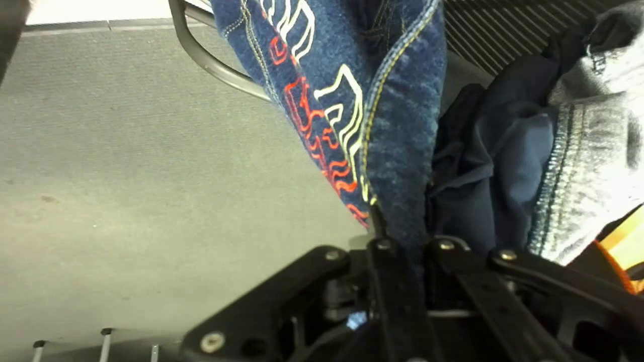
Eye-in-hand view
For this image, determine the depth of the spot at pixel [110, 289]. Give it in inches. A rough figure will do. It's 96in away.
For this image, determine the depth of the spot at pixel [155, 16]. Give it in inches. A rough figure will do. It's 45in away.
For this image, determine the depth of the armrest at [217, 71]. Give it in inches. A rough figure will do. It's 25in away.
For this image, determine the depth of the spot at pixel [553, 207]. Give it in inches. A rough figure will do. It's 8in away.
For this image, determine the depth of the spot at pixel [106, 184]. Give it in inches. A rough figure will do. It's 67in away.
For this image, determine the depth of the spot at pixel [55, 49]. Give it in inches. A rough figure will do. It's 46in away.
